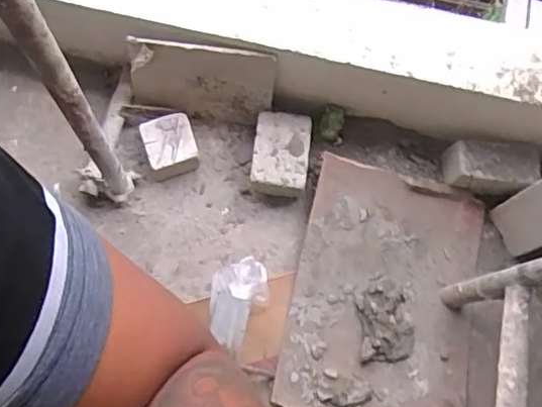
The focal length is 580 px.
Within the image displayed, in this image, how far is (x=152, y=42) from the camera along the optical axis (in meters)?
1.360

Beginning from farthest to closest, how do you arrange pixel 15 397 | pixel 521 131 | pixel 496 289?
pixel 521 131
pixel 496 289
pixel 15 397

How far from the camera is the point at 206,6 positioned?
1570 mm

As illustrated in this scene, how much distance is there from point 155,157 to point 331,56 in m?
0.520

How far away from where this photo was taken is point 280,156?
4.945 feet

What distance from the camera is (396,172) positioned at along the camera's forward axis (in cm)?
156.9

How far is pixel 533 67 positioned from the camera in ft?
4.498

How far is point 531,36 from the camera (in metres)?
1.425

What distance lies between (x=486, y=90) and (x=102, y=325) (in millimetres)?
1298

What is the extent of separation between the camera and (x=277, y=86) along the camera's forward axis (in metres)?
1.471

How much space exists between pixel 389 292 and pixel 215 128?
0.628 m

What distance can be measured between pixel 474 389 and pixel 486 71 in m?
0.772

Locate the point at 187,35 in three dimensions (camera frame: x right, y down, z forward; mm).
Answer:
(-202, -404, 1360)

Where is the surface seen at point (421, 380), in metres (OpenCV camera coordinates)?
(0.362, 0.425, 1.521)

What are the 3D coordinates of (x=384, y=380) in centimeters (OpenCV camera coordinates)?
(26.5, 41.6, 147.9)

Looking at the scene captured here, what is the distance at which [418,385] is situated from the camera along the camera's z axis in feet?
4.954

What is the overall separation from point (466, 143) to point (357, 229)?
36.9cm

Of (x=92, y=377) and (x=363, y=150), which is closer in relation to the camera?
(x=92, y=377)

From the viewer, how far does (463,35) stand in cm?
136.0

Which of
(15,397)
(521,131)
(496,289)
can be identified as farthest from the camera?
(521,131)

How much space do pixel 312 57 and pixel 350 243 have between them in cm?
49.2

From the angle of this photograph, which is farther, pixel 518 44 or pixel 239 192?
pixel 239 192
